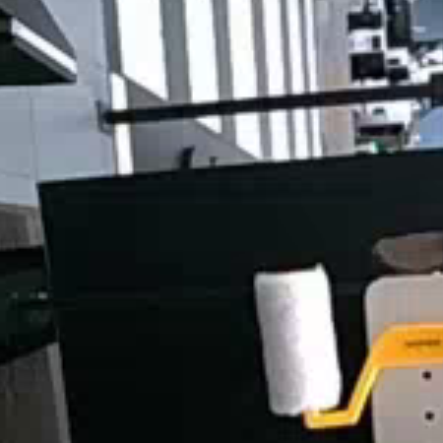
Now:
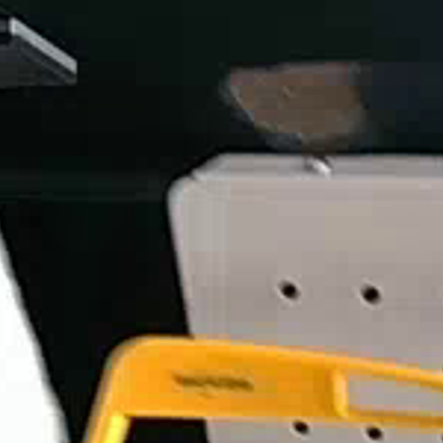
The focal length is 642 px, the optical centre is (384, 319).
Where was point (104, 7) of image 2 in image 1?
[314, 212]
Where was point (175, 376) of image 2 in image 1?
[406, 342]
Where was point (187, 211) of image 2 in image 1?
[374, 293]
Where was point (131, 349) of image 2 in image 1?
[385, 333]
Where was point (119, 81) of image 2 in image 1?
[317, 247]
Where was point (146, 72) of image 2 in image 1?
[332, 242]
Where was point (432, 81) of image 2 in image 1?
out of view
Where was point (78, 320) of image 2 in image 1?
hidden
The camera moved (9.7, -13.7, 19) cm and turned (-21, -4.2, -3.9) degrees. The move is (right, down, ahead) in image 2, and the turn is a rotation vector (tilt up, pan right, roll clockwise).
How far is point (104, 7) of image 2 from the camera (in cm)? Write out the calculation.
In image 1: (314, 212)
Lens distortion: too large to triangulate
Depth by eye ≈ 23.9 cm
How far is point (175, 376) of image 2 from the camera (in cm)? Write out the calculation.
In image 1: (406, 342)
Lens distortion: small
With the camera's turn undone = (406, 342) rotated by (21, 4.2, 3.9) degrees = (463, 101)
Shift in x = 463 - 175 = 288 px
Pixels from centre = 463 - 384 = 79 px
Depth = (focal length × move right - pixels from centre × move ahead) / shift = (642 × 9.7 - 79 × 19) / 288 = (6227.4 - 1501) / 288 = 4726.4 / 288 = 16.4 cm
